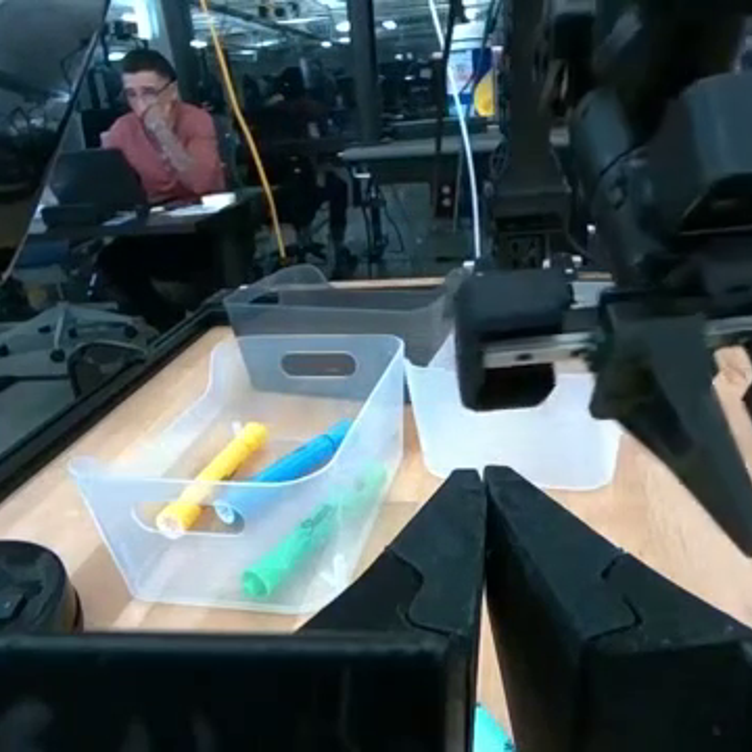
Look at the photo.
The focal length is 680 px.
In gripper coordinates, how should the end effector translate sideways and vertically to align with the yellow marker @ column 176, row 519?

You'd move 12.5 centimeters left and 11.3 centimeters down.

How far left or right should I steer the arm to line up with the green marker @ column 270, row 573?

Best guess: 8.2 centimeters left.

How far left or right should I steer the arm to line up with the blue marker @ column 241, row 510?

Best guess: 9.3 centimeters left.

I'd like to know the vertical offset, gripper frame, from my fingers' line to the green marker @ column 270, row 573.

Nudge it 14.1 centimeters down.

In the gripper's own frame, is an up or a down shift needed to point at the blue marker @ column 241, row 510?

It's down.

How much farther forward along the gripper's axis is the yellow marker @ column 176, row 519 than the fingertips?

18.0 centimeters forward.

